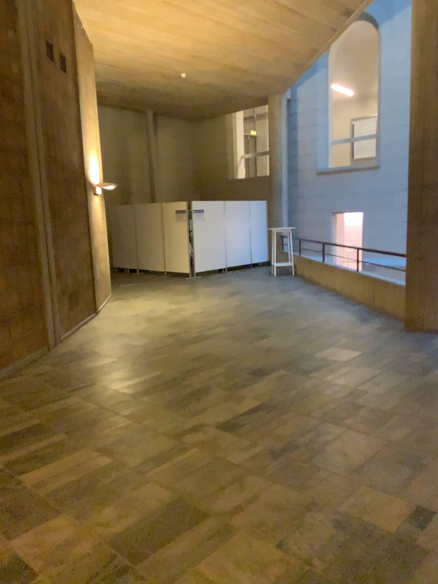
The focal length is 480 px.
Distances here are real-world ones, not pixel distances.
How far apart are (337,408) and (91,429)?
1880mm

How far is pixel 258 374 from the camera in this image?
15.3ft

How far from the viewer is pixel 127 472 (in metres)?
2.92

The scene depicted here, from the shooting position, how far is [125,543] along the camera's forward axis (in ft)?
7.53

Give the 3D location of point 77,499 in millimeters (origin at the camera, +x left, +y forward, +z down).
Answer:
(774, 2656, 1179)

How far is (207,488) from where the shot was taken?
2.73 metres

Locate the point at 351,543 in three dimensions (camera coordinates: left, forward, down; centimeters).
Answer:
(-62, 225, 120)

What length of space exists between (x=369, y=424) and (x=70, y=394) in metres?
2.51

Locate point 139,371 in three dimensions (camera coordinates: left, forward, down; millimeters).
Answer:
(792, 4844, 866)

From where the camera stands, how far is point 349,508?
2.50 m

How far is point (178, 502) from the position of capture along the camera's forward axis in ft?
8.57

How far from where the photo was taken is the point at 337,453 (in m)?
3.06

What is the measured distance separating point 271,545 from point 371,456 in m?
1.05

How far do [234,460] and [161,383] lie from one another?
1.62 meters

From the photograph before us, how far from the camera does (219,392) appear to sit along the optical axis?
423cm

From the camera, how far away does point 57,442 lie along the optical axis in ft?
11.0
